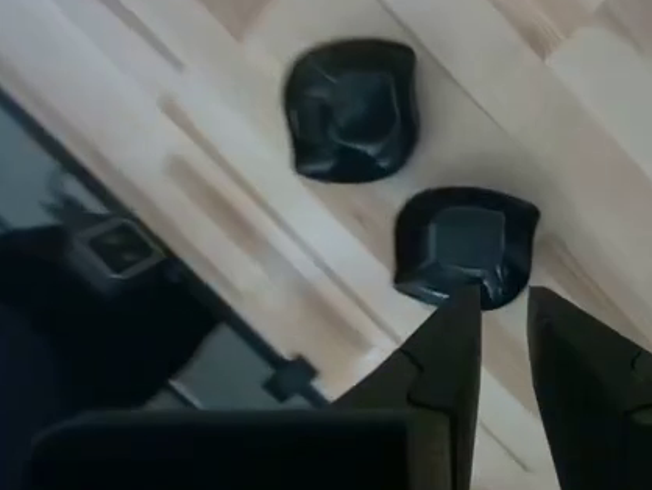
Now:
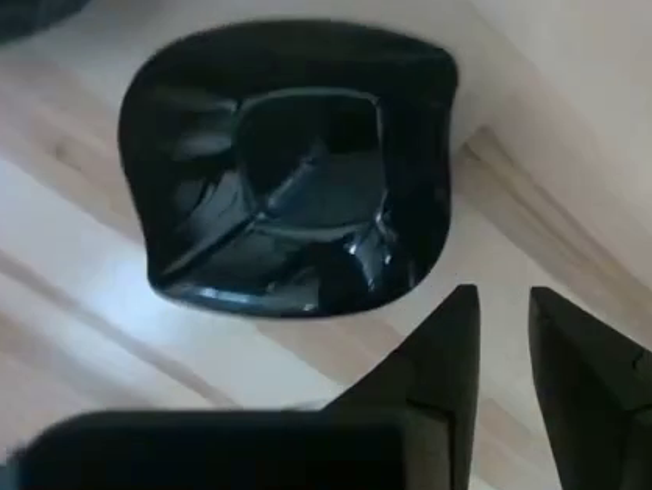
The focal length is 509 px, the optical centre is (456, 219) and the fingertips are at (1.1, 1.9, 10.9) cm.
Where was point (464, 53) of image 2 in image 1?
[544, 206]
